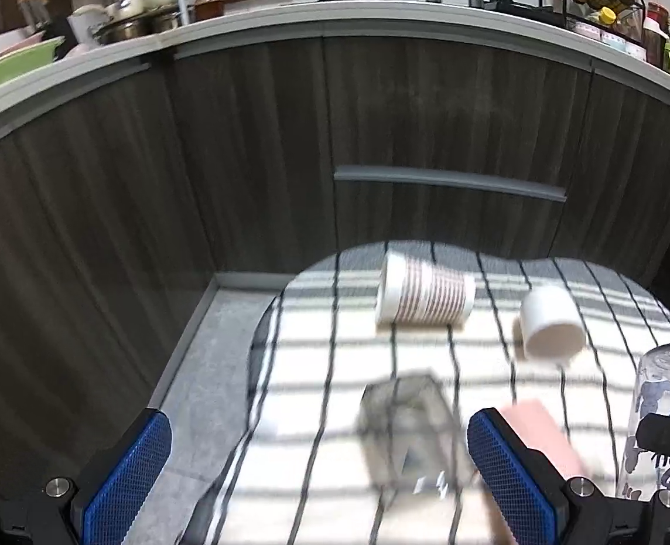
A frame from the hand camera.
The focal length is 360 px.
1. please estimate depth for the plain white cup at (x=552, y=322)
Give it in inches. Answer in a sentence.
That's 11.4 in.
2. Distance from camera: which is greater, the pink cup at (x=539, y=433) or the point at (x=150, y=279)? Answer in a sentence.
The point at (x=150, y=279) sits farther back.
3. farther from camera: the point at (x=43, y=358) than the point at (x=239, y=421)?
no
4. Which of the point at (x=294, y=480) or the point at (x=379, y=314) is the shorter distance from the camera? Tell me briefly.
Closer: the point at (x=294, y=480)
